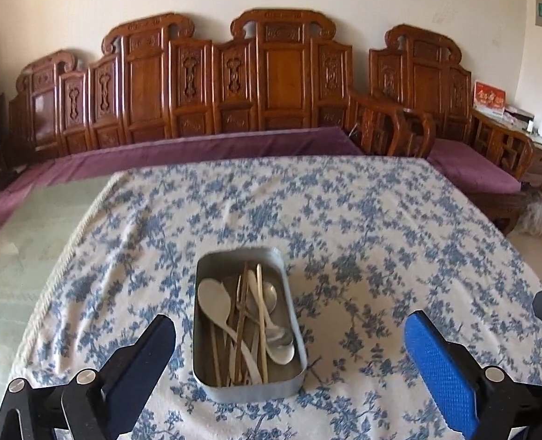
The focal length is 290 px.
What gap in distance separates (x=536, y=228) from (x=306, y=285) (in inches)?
72.66

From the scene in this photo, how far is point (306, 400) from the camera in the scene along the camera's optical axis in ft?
0.92

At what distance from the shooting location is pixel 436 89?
4.343ft

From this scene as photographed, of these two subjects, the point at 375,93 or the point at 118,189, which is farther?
the point at 375,93

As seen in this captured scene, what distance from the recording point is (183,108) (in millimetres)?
1317

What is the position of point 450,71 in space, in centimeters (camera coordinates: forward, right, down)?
(127.4, 103.1, -90.1)

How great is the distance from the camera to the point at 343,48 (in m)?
1.24

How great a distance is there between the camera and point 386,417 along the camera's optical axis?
0.822ft

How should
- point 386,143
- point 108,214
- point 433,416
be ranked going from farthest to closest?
point 386,143, point 108,214, point 433,416

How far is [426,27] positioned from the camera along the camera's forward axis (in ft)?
3.90

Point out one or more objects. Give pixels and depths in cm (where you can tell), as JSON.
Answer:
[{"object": "carved wooden sofa", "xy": [273, 82], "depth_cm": 130.5}, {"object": "grey metal tin", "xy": [208, 386]}, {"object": "bare green glass strip", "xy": [12, 268]}, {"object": "blue-flowered tablecloth", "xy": [384, 245], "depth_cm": 50.2}, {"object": "wooden side table", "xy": [538, 142]}, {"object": "white plastic spoon", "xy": [217, 298], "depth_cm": 37.5}]

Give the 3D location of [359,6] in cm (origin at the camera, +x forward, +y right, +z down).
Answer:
(115.5, 44.2, -115.1)

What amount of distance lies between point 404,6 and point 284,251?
157.7cm

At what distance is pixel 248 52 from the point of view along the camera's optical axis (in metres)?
1.24

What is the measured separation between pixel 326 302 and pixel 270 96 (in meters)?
1.19

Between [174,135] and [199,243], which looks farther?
[174,135]

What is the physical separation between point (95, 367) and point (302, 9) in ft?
5.14

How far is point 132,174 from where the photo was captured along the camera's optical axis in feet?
2.52
